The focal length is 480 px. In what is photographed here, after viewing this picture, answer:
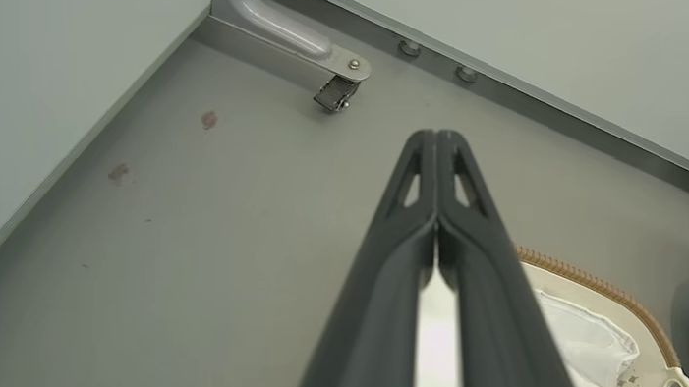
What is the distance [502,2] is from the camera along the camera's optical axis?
23.53 inches

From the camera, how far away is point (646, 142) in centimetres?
71.5

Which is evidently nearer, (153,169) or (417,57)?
(153,169)

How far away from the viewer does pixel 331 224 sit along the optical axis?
579mm

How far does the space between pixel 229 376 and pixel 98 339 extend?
11.6cm

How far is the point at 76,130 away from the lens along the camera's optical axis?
44.3 centimetres

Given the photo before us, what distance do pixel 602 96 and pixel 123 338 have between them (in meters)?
0.672

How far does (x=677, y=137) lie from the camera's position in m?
0.688

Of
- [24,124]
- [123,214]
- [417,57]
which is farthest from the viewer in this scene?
[417,57]

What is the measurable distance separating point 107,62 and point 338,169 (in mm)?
284

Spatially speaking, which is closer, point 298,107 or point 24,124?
point 24,124

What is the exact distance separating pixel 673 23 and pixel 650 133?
0.209 metres

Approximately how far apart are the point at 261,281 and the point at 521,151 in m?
0.436

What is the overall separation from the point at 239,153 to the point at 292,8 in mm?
284

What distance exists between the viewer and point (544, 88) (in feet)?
2.268

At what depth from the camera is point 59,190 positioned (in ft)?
1.718

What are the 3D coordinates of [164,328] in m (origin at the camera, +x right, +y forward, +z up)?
(-0.159, 0.486, -0.120)

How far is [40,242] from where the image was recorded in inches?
19.59

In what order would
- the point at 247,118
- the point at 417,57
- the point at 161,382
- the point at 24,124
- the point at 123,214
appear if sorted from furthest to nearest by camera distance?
the point at 417,57, the point at 247,118, the point at 123,214, the point at 161,382, the point at 24,124

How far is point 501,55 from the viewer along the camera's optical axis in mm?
667

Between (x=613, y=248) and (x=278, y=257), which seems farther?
(x=613, y=248)

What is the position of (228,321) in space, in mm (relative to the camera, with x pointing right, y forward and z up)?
(-106, 502, -119)

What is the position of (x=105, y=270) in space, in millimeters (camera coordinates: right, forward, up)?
(-219, 499, -69)
